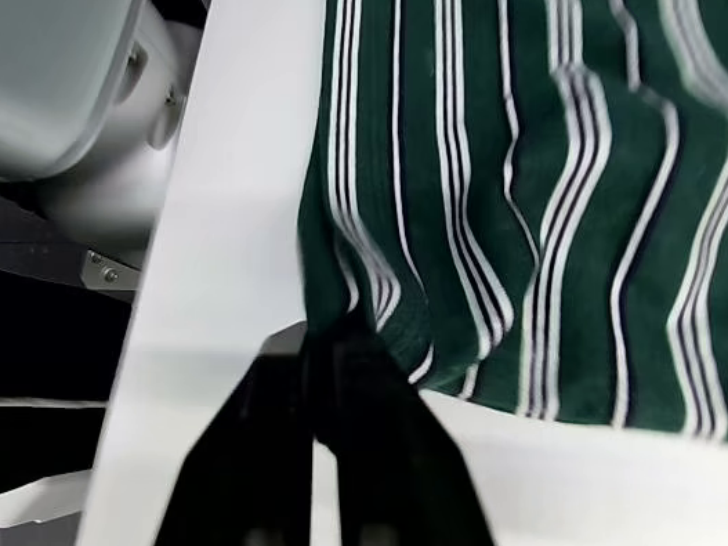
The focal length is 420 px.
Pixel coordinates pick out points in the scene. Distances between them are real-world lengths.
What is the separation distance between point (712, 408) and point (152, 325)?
193 mm

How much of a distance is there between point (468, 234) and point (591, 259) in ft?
0.131

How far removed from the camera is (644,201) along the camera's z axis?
145 mm

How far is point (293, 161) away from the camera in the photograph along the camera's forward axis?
0.165 m

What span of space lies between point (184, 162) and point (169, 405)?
0.099 metres

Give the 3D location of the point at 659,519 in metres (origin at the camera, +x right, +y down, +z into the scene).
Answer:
(0.089, 0.074, 0.130)

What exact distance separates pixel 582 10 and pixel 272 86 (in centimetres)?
12.3

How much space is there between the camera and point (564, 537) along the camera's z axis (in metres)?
0.132

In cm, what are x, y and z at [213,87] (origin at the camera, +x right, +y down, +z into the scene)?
(-6.6, -8.1, 18.2)

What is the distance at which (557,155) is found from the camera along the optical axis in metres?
0.148

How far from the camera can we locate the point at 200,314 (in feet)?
0.520

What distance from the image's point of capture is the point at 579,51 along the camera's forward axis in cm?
15.9

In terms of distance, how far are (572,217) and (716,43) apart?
0.086 m

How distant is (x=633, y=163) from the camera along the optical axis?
14.6 cm

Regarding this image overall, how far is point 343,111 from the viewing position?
0.163m

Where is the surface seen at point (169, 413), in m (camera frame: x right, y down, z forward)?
(-0.073, 0.053, 0.154)

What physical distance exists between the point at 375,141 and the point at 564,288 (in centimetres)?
8.3

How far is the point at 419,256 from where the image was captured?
0.148 meters
